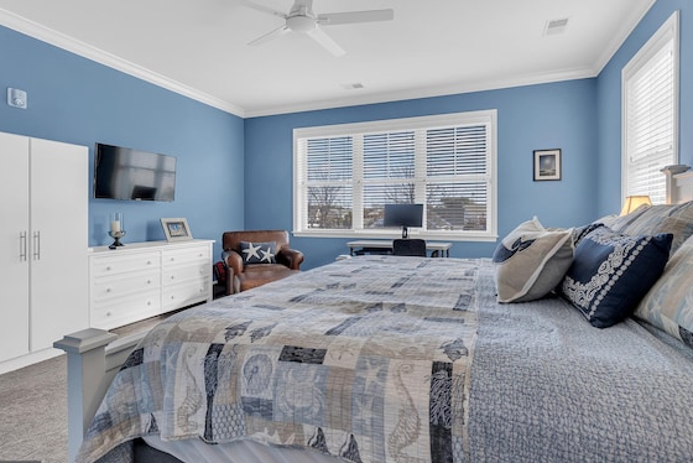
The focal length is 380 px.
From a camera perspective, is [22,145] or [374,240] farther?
[374,240]

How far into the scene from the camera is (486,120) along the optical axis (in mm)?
4606

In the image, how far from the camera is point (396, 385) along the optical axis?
91cm

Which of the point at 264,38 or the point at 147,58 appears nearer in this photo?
the point at 264,38

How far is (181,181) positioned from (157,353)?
4.07 metres

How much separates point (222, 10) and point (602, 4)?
2923mm

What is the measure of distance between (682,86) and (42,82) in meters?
4.87

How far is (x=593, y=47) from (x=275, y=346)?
13.7ft

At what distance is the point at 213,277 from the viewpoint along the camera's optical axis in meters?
5.09

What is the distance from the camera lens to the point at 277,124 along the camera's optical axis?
18.8 feet

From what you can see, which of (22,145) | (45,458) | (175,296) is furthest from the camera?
(175,296)

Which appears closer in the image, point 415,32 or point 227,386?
point 227,386

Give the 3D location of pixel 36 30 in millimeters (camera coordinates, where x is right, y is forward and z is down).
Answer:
(-2603, 3192, -1691)

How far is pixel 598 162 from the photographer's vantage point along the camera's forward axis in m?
4.15

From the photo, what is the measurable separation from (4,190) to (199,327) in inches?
101

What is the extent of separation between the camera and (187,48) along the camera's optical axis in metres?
3.65

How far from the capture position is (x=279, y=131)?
5.72 meters

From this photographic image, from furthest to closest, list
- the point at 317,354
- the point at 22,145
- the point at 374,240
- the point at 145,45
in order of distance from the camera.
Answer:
the point at 374,240, the point at 145,45, the point at 22,145, the point at 317,354

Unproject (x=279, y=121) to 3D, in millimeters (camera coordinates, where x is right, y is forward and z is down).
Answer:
(-1016, 5707, -1655)

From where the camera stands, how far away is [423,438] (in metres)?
0.85

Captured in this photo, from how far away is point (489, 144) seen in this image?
4.64 meters

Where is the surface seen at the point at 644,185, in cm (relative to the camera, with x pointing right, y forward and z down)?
(247, 311, -39)

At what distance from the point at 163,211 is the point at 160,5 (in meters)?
2.38
